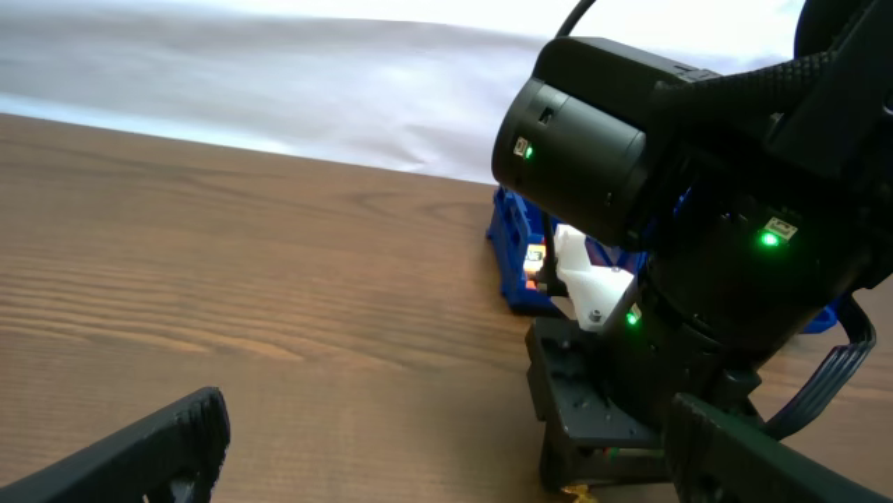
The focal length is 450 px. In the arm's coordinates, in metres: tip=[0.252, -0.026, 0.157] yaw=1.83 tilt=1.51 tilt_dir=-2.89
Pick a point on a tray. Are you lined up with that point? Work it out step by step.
Tray: pixel (509, 259)
Going straight down, the gripper lands: below the picture
Error right in the picture ≈ 0.070 m
Error up in the picture ≈ 0.283 m
Picture right, in the arm's axes = (cos(yaw), sin(yaw)) = (cos(1.83), sin(1.83)) = (-0.256, 0.967)
Picture up, in the arm's axes = (-sin(yaw), cos(yaw)) = (-0.967, -0.256)
Move = error right * picture right + error up * picture up = 0.070 * (-0.256, 0.967) + 0.283 * (-0.967, -0.256) = (-0.292, -0.005) m
Target = tip + move = (0.252, -0.026) + (-0.292, -0.005) = (-0.040, -0.031) m
Distance to move = sqrt((-0.292)^2 + (-0.005)^2) = 0.292 m
Lined up (within 0.02 m)? 0.292 >= 0.02, so no
